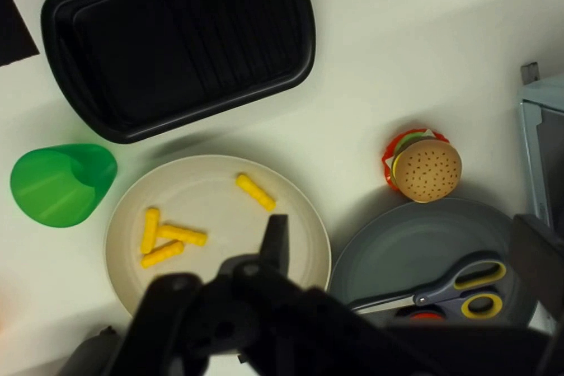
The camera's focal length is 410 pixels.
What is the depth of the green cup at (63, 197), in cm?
40.0
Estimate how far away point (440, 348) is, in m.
0.09
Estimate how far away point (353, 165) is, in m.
0.47
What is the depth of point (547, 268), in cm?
13.3
